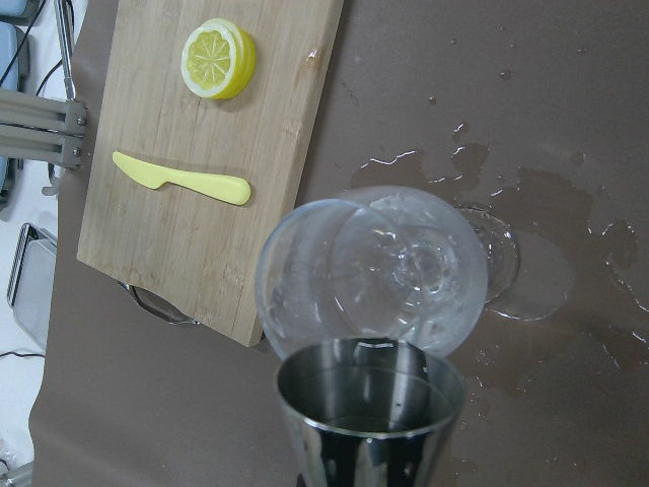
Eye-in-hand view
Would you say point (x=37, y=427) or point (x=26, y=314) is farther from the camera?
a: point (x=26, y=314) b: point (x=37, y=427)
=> a
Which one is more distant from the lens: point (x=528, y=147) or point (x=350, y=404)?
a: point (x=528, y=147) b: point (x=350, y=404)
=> a
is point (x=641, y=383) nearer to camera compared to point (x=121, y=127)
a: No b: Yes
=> b
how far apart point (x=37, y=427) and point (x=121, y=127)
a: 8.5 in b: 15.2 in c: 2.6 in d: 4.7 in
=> b
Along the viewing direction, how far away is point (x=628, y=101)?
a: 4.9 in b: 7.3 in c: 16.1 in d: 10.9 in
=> d
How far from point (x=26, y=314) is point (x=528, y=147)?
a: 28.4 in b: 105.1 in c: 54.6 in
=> a
